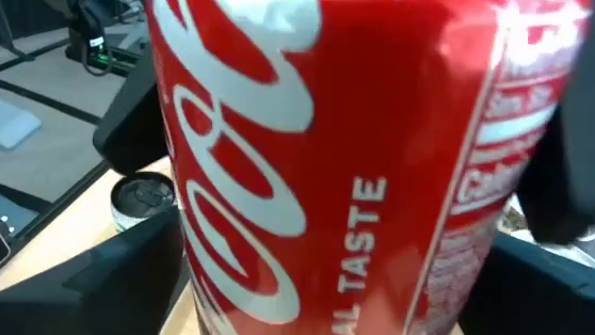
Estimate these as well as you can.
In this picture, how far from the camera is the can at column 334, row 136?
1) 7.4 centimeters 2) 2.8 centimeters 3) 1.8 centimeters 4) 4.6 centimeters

4)

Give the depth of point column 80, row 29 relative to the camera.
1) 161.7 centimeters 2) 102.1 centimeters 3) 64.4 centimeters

3)

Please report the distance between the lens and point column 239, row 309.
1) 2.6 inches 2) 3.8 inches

1)

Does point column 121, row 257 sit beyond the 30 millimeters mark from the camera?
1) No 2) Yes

2)

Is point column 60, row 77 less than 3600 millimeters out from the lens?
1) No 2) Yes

2)

